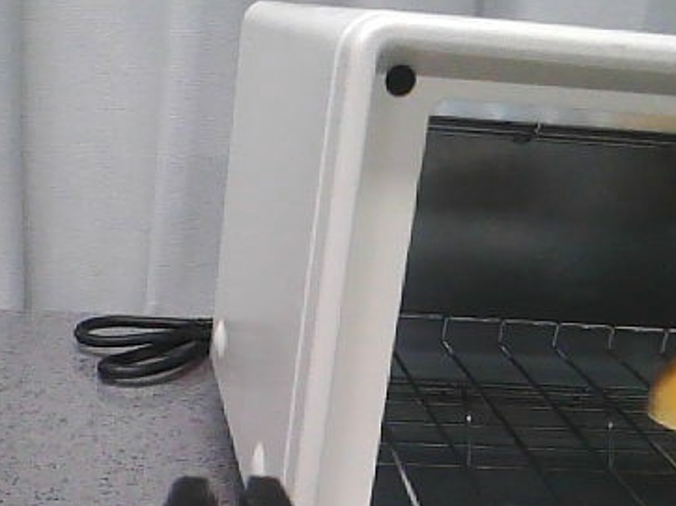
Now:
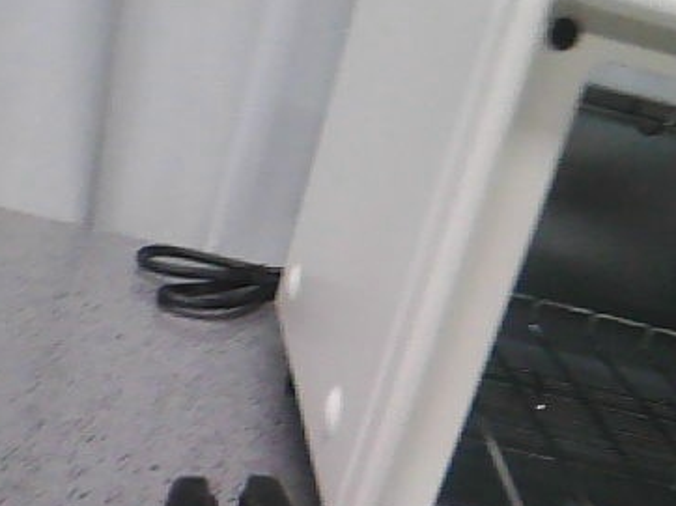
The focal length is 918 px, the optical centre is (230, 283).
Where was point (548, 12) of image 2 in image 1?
[378, 65]
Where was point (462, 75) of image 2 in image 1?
[310, 135]
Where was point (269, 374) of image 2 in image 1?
[215, 430]
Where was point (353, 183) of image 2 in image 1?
[251, 239]
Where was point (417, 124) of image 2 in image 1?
[286, 181]
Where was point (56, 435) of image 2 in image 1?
out of view
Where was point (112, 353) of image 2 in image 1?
[58, 438]
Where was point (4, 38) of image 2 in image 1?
out of view
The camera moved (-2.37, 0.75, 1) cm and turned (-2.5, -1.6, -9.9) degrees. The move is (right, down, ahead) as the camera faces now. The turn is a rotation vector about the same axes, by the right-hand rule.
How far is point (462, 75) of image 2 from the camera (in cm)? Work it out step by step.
In image 1: (310, 135)
Lens distortion: small
With the camera's turn undone = (310, 135) rotated by (2.5, 1.6, 9.9) degrees = (365, 112)
Shift in x = 365 − 462 = -97 px
Pixels from centre = 365 − 230 = 135 px
Depth = (focal length × move right − pixels from centre × move ahead) / shift = (918 × (-2.37) − 135 × 1) / (-97) = (-2175.66 − 135) / (-97) = -2310.66 / (-97) = 23.8 cm
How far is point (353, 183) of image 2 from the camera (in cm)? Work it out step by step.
In image 1: (251, 239)
Lens distortion: small
With the camera's turn undone = (251, 239) rotated by (2.5, 1.6, 9.9) degrees = (287, 205)
Shift in x = 287 − 353 = -66 px
Pixels from centre = 287 − 230 = 57 px
Depth = (focal length × move right − pixels from centre × move ahead) / shift = (918 × (-2.37) − 57 × 1) / (-66) = (-2175.66 − 57) / (-66) = -2232.66 / (-66) = 33.8 cm
